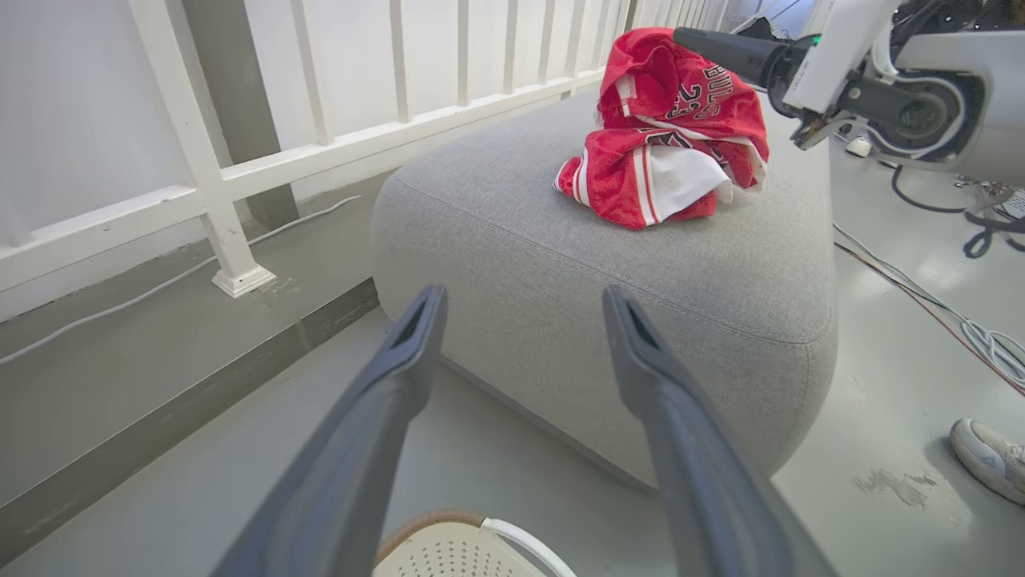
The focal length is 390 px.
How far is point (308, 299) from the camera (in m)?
0.632
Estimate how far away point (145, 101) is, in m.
0.612
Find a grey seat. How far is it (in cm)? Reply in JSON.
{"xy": [482, 233], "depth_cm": 41.4}
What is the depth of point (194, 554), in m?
0.404
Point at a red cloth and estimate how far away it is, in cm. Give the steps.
Position in the image: (677, 106)
Opposite edges: (598, 106), (763, 177)
Apparent span = √((763 − 598)² + (177 − 106)²) = 180 px
Real span ≈ 18.5 cm
Depth = focal length × real span / apparent span = 390 × 18.5 / 180 = 40.1 cm
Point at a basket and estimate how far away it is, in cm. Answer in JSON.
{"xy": [450, 543], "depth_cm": 36.5}
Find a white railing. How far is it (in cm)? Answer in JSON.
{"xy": [222, 185], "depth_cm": 54.9}
